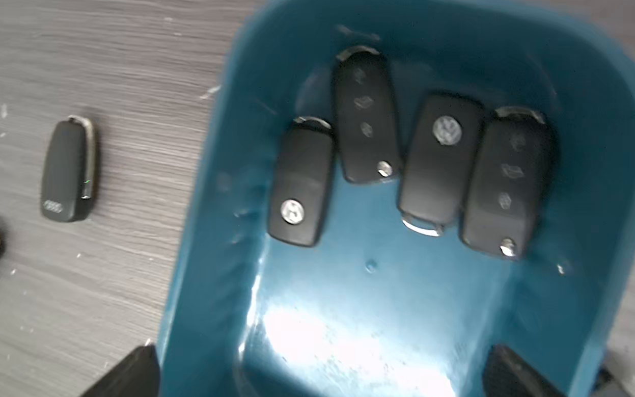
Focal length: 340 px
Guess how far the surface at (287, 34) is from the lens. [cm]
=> 15.0
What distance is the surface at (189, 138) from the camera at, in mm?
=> 235
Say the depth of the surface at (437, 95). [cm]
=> 16.2
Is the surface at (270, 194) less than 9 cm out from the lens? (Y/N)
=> N
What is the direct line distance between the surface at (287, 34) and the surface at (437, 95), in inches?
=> 3.0
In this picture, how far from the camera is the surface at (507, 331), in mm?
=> 176
